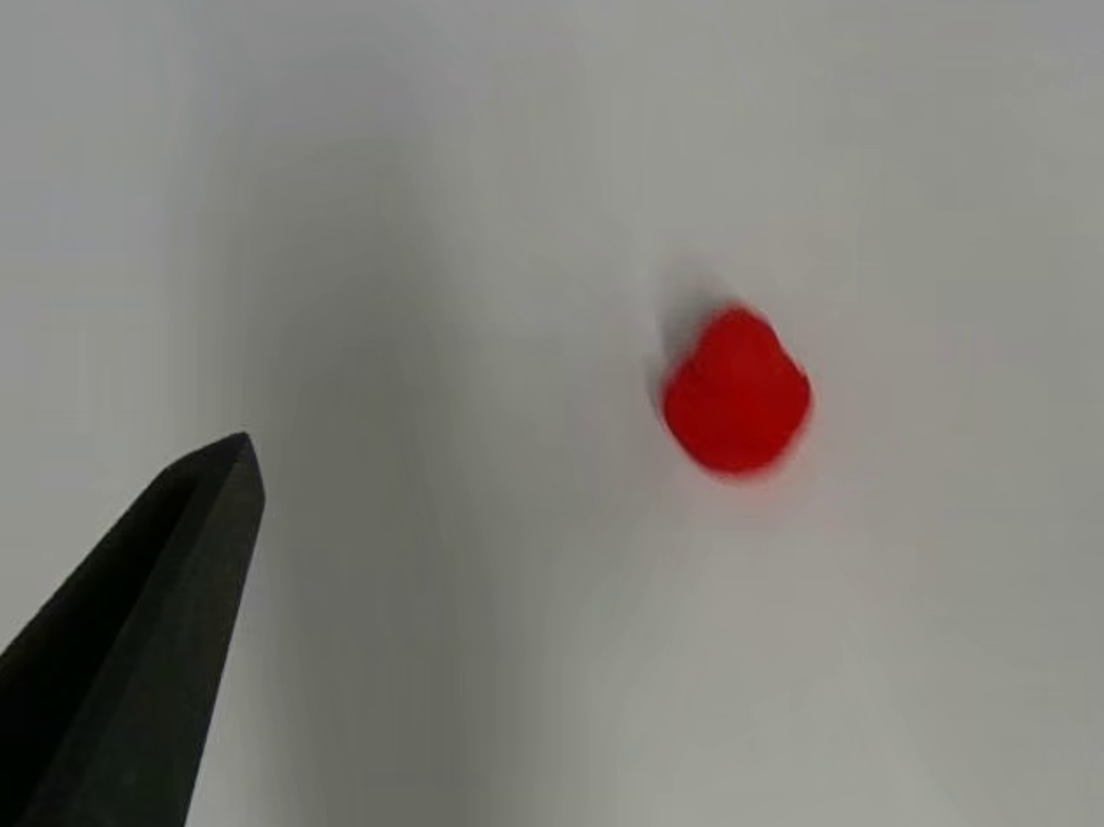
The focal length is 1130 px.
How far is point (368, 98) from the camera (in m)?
0.427
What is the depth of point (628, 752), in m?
0.339
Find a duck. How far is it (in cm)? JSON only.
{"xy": [736, 393], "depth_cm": 33.9}
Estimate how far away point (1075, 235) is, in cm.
38.2
